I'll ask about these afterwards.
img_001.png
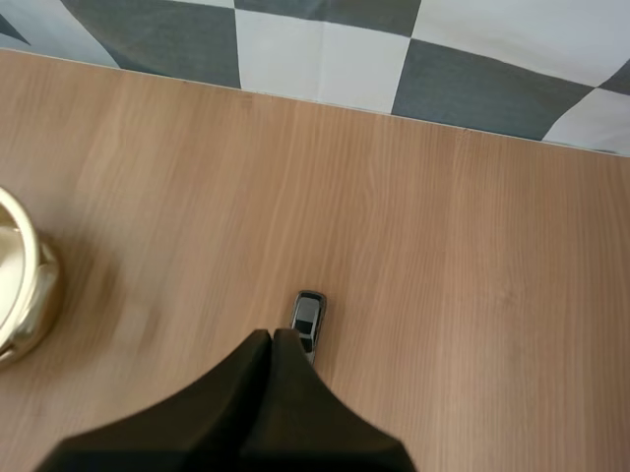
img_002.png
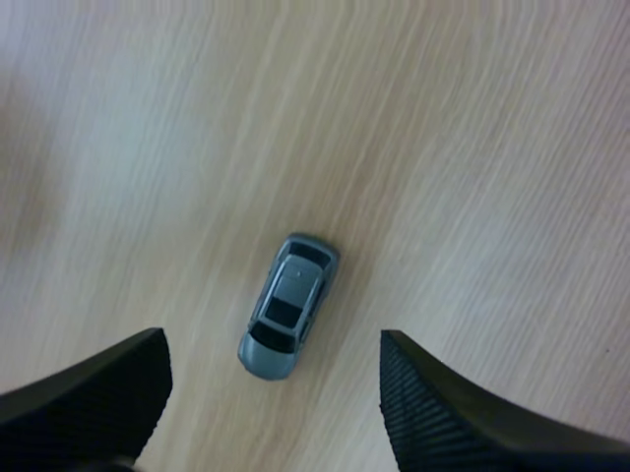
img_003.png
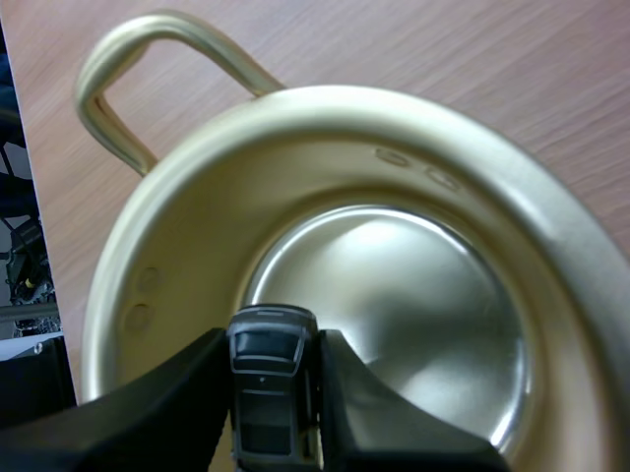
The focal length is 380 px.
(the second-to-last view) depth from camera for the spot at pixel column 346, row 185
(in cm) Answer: Approximately 16 centimetres.
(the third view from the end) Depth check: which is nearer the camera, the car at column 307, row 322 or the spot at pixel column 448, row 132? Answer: The car at column 307, row 322 is closer.
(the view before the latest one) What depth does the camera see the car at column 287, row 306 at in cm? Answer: I'd say 16 centimetres.
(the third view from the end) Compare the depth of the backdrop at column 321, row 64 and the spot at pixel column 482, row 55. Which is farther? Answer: The more distant is the backdrop at column 321, row 64.
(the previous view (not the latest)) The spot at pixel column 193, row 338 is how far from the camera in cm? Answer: Roughly 18 centimetres from the viewpoint.
